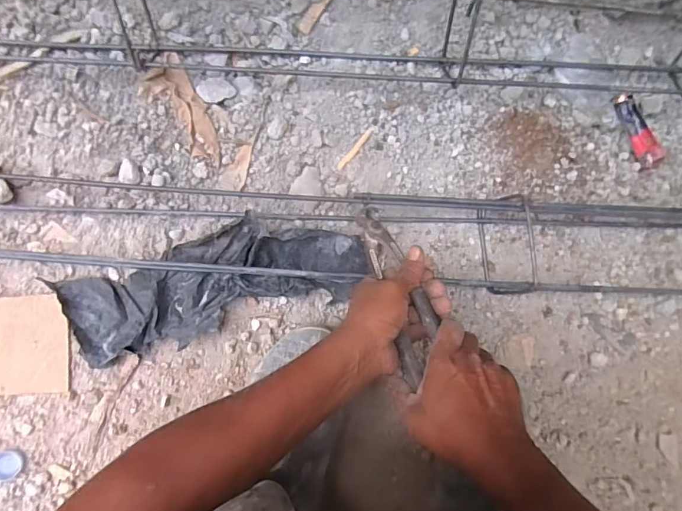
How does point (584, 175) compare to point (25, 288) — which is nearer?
point (25, 288)

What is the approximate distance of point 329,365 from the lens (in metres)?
0.389

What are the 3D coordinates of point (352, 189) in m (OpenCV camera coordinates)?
(0.015, -0.083, 0.563)

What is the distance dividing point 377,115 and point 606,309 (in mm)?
387

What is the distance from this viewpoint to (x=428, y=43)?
575mm

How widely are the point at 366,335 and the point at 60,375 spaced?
364 millimetres

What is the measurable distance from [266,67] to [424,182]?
0.248 meters

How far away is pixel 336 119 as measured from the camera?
1.851 ft

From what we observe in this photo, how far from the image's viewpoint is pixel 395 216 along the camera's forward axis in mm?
565

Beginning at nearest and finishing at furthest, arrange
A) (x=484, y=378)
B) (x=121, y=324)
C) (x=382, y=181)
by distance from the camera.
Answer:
(x=484, y=378) < (x=121, y=324) < (x=382, y=181)

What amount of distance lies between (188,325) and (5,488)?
0.864ft

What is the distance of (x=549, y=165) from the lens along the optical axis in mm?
589

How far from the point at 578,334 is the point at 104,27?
0.705m

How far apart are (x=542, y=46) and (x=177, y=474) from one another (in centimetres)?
62.9

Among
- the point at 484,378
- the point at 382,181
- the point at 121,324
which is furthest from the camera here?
the point at 382,181

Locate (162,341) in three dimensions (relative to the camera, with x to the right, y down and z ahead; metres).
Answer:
(-0.209, 0.101, 0.534)

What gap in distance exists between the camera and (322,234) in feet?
1.736

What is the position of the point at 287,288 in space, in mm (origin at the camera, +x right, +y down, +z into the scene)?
(-63, 38, 532)

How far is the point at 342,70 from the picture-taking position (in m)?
0.561

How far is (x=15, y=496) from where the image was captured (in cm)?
50.8

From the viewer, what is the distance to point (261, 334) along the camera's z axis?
0.536 m

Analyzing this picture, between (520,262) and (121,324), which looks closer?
(121,324)

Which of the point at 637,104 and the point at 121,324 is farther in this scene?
the point at 637,104
